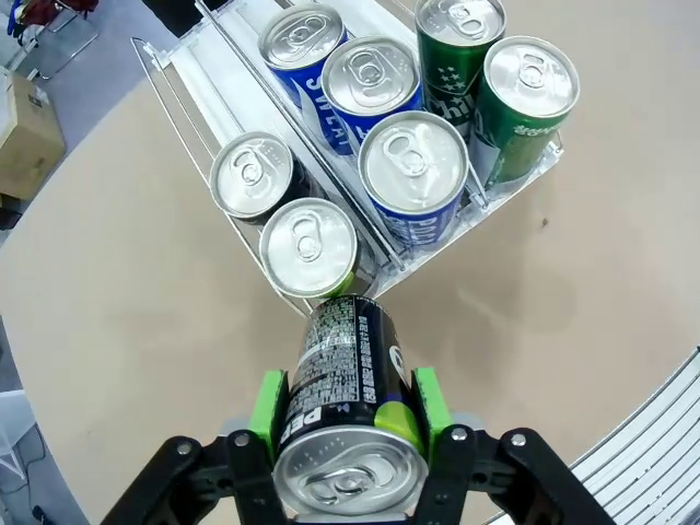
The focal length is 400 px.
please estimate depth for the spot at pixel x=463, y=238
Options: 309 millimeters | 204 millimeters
309 millimeters
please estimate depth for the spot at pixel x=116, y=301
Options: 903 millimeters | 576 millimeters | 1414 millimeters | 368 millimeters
368 millimeters
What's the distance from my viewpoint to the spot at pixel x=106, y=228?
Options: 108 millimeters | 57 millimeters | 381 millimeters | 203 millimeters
381 millimeters
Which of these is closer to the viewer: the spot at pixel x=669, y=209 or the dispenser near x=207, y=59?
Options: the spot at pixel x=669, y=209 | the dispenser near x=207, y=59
the spot at pixel x=669, y=209
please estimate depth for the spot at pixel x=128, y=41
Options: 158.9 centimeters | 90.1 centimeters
158.9 centimeters
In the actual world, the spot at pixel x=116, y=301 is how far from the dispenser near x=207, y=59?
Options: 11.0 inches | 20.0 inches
11.0 inches
